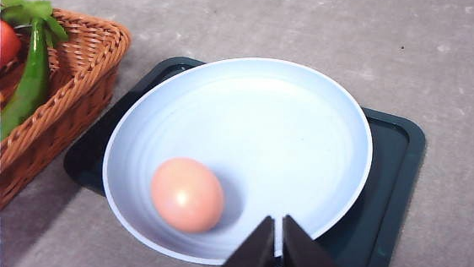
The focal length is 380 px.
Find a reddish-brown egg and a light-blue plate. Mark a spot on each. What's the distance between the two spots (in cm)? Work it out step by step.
Reddish-brown egg: at (187, 194), depth ~ 24.1 cm
Light-blue plate: at (278, 128), depth ~ 32.3 cm
Gap across the image ~ 7.2 cm
Depth gap = 32.3 - 24.1 = 8.2 cm
Straight-line distance = sqrt(gap across the image**2 + depth gap**2) = sqrt(7.2**2 + 8.2**2) = 10.9 cm
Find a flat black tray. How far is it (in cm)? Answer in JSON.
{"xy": [392, 187], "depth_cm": 28.3}
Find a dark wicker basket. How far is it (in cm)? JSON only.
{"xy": [77, 95], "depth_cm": 29.0}
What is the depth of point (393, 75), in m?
0.371
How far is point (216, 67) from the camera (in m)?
0.346
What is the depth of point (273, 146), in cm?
31.1
